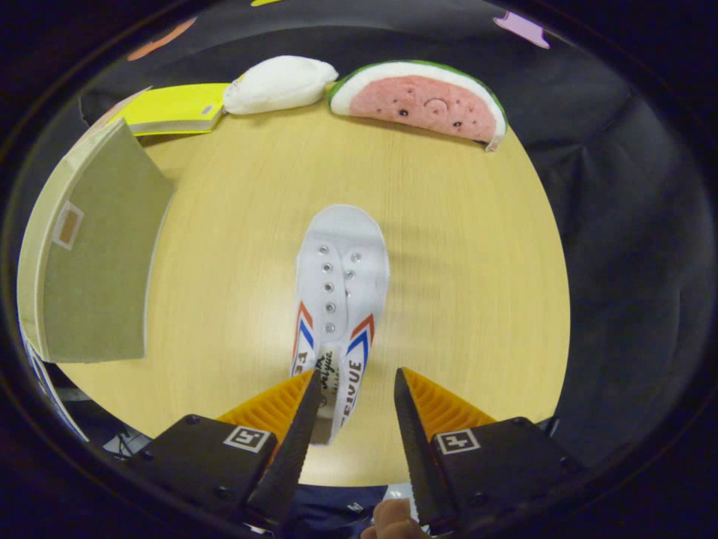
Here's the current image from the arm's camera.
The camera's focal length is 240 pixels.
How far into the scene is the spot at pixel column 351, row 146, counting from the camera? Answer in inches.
about 12.4 in
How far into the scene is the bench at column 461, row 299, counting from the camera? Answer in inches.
about 9.8 in
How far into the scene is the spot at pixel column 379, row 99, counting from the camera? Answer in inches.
about 10.4 in
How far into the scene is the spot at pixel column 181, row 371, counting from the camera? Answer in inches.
about 7.4 in
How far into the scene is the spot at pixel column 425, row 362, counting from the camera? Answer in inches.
about 8.8 in
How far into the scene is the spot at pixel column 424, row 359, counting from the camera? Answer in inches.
about 8.8 in
